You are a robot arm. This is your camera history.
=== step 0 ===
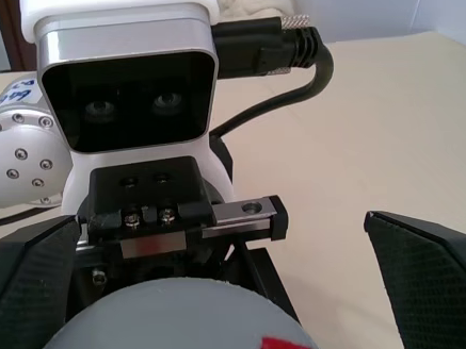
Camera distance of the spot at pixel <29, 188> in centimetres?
19.2 cm
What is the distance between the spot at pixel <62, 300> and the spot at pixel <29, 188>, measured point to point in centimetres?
12.5 cm
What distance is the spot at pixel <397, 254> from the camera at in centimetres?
9.3 cm
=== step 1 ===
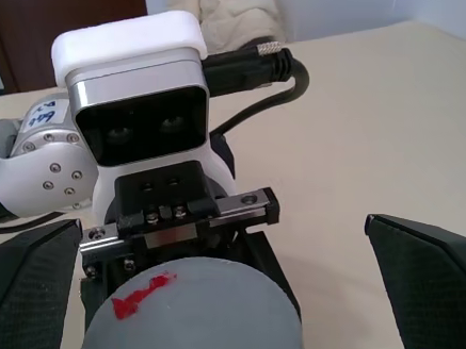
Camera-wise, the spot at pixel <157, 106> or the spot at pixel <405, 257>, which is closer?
The spot at pixel <405, 257>
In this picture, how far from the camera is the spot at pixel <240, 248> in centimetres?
15.0 cm
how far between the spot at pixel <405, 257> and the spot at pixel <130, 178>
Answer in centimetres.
10.0 cm
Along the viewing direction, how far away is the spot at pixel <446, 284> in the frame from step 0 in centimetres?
7.5 cm
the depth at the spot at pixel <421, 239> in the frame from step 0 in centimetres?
8.4 cm
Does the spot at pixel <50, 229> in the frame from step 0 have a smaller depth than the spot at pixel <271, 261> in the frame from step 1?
Yes
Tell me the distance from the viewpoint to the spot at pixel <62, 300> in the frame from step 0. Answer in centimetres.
8.5 cm
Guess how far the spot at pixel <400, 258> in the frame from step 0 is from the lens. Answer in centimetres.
9.2 cm
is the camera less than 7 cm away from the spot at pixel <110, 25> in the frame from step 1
No
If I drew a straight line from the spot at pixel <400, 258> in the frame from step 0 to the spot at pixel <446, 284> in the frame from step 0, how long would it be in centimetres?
1.6 cm
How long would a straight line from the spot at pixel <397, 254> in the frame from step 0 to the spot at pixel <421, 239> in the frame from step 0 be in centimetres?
1.0 cm
